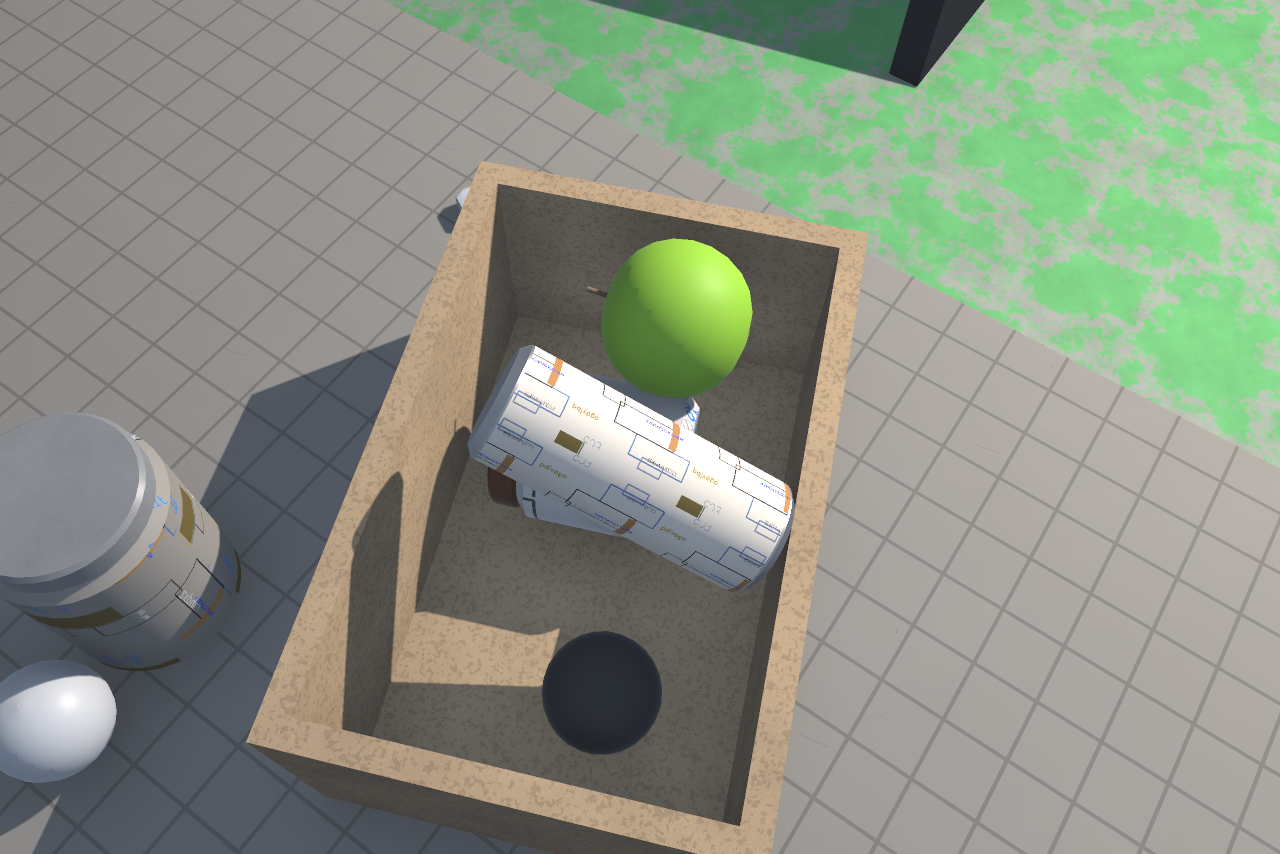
Estimate depth: the jar located at (109,544). I need it in centimetres.
About 42.8cm

Which one is less deep in the scene, the spot at pixel (1161,726) or the spot at pixel (991,104)?
The spot at pixel (1161,726)

How far away does the spot at pixel (949,662) sit from the point where this was shot? I need it in centimetres.
About 53.4cm

Guess how far the can located at (632,470) is from the lens. I need it in centimetres.
About 41.6cm

